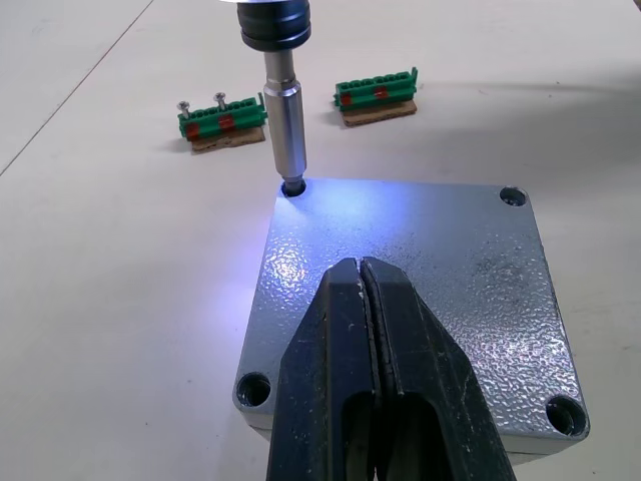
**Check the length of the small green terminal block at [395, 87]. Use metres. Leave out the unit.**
0.047

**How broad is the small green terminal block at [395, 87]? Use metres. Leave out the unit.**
0.015

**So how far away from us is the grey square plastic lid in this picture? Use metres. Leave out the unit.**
0.109

